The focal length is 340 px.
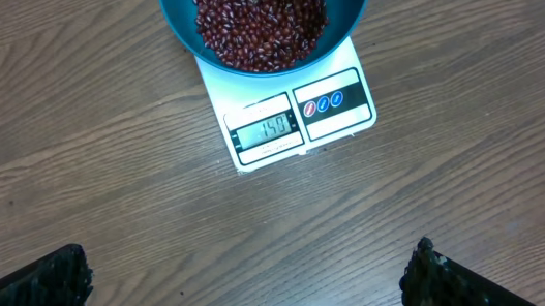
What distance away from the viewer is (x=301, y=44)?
30.7 cm

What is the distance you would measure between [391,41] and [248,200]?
0.227m

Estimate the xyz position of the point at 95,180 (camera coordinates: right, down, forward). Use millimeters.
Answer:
(-189, 29, 348)

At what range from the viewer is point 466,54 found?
0.365 meters

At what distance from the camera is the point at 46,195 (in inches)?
13.60

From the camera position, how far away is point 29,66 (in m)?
0.347

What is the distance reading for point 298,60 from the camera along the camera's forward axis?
309mm

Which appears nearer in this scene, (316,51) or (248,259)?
(316,51)

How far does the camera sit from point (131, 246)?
1.142 feet

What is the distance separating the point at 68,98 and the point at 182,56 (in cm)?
13.2

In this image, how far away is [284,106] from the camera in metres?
0.337

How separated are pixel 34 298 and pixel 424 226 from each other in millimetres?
360

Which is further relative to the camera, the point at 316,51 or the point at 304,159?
the point at 304,159

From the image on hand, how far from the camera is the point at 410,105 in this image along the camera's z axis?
36.2cm

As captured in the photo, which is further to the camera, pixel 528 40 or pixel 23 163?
pixel 528 40

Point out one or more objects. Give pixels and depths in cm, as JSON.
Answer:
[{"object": "display", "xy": [266, 128], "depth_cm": 33.8}, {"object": "bare tabletop", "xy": [44, 114], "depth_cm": 34.7}, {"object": "beans", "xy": [252, 21], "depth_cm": 29.8}, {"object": "scale", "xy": [336, 98], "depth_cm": 34.0}]

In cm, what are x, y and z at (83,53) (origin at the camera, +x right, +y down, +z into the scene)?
(-20.6, -10.9, 35.0)

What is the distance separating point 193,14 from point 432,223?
1.047ft
